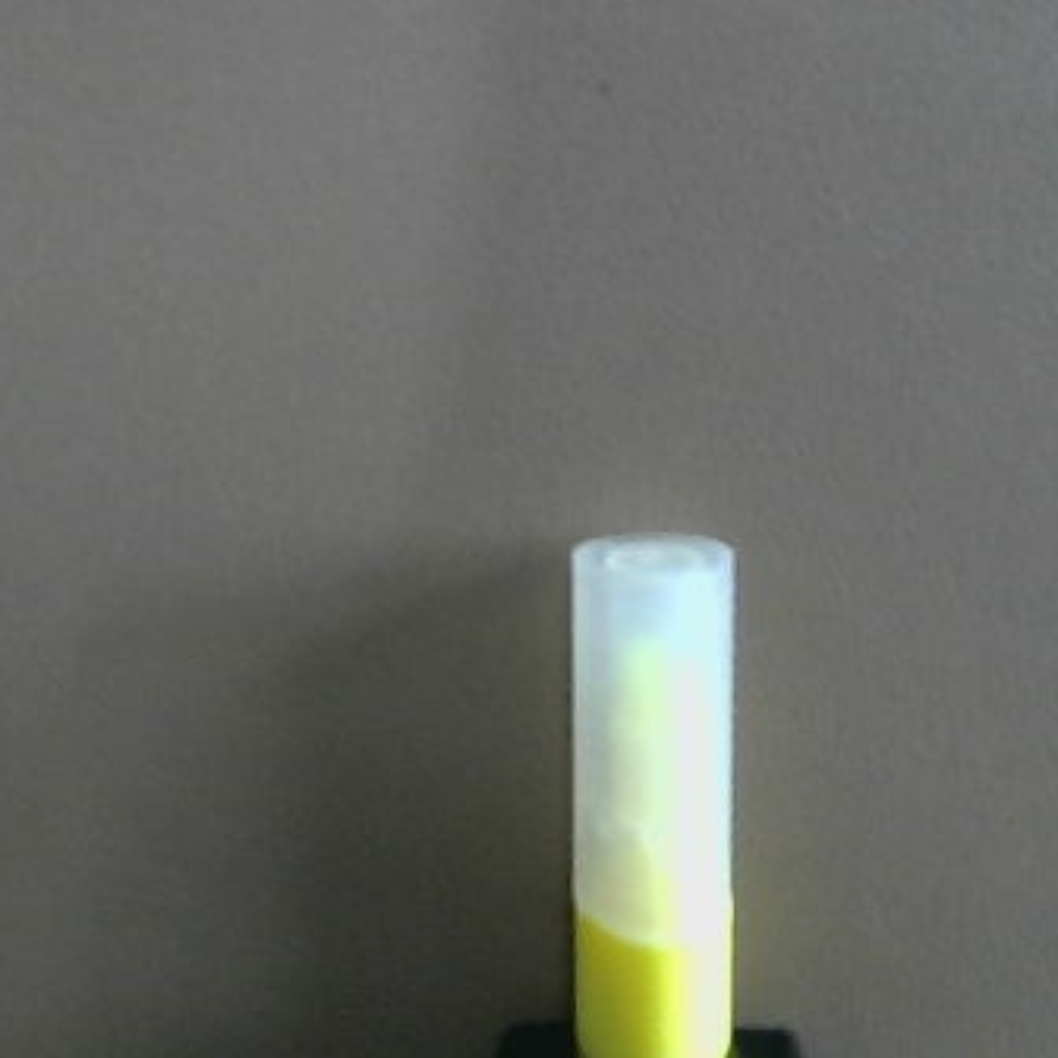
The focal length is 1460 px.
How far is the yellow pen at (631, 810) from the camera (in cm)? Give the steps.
Real size: about 1.5 cm
Edge pixels: (574, 810), (728, 810)
Size in the image = 728 - 574 = 154 px
Depth = focal length * real size / size in the image = 1460 * 1.5 / 154 = 14.2 cm
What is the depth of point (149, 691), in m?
0.15
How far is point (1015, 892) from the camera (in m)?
0.15
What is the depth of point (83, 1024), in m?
0.15
